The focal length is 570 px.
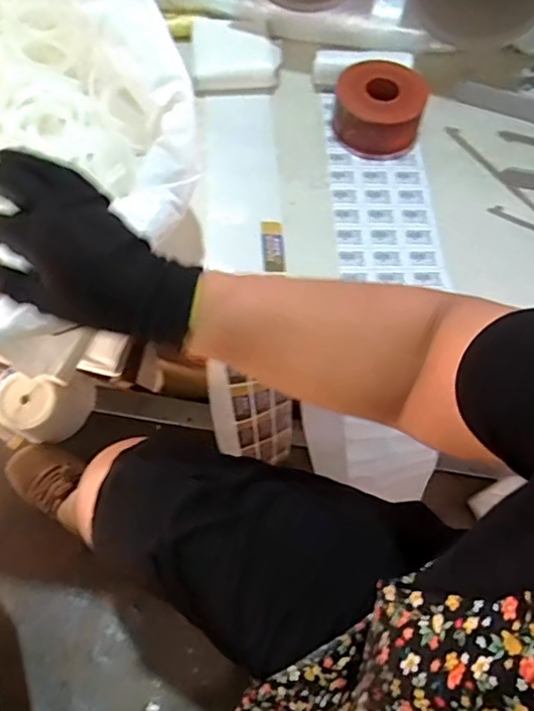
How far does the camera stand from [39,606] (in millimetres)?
823

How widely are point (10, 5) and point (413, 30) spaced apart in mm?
450

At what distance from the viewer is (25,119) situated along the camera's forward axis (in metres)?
0.527

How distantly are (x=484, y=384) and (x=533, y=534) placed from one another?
0.090 meters

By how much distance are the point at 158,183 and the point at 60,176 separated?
4.22 inches

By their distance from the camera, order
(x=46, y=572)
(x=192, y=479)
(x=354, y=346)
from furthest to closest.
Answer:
1. (x=46, y=572)
2. (x=192, y=479)
3. (x=354, y=346)

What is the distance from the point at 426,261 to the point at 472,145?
183 mm

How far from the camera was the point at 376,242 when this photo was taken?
0.576 metres

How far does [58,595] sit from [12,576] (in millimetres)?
80

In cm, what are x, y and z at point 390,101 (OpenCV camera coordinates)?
(13.4, -27.6, 61.3)

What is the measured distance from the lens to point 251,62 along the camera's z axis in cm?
67.6

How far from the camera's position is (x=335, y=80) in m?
0.665

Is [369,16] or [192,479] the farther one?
[369,16]

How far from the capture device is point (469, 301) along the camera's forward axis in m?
0.375

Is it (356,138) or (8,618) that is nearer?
(356,138)

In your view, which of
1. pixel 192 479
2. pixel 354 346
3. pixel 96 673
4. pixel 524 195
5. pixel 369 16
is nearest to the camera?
pixel 354 346

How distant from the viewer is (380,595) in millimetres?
324

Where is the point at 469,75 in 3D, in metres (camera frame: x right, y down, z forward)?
(0.259, -0.360, 0.726)

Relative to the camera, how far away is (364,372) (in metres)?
0.365

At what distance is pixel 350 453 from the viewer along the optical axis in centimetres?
63.6

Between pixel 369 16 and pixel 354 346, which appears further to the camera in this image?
pixel 369 16

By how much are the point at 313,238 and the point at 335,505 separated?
0.861 ft

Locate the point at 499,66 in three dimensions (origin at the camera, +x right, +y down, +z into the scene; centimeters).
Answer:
(29.5, -36.7, 71.8)
